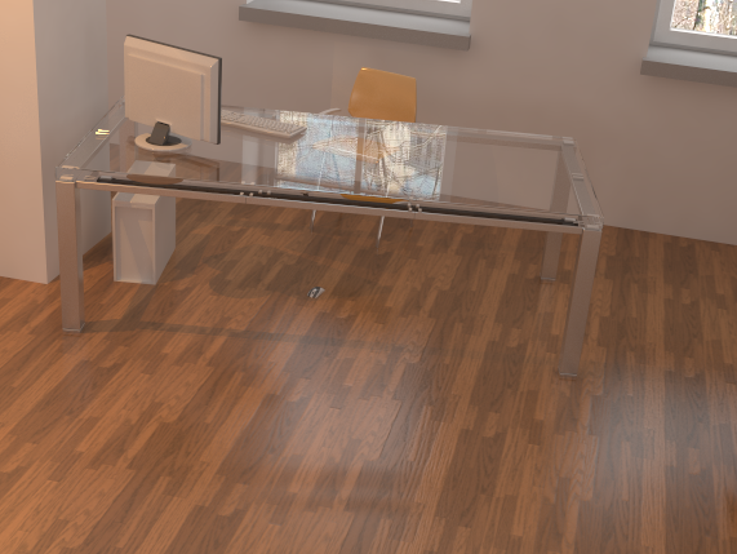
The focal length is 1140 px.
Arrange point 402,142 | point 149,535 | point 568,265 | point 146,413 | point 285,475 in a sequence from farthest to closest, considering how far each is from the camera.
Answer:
point 568,265
point 402,142
point 146,413
point 285,475
point 149,535

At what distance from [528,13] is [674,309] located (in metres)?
1.85

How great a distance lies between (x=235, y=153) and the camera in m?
5.02

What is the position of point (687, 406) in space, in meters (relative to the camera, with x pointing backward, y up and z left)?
(-4.79, -0.55, -1.35)

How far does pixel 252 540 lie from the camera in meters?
3.77

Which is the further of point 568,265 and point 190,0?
point 190,0

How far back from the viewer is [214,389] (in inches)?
183

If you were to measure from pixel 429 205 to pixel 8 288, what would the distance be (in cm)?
205

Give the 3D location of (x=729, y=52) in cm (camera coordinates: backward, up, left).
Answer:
(-648, 128, -206)

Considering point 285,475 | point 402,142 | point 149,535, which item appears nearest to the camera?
point 149,535

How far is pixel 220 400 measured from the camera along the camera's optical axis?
15.0ft

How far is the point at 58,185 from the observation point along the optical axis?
472 centimetres

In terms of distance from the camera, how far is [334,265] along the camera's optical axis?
585 centimetres

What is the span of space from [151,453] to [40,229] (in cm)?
157

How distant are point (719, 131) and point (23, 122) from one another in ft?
12.0

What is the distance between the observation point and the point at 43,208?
5.25 metres

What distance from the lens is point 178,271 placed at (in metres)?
5.64

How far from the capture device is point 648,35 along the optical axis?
20.4 ft

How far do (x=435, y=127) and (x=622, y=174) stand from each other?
1469 mm

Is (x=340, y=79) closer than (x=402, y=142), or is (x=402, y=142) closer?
(x=402, y=142)

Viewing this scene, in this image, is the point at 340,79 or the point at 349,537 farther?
the point at 340,79

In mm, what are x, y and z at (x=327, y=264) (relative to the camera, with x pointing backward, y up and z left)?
(-5859, 65, 210)

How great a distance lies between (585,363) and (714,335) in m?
0.79
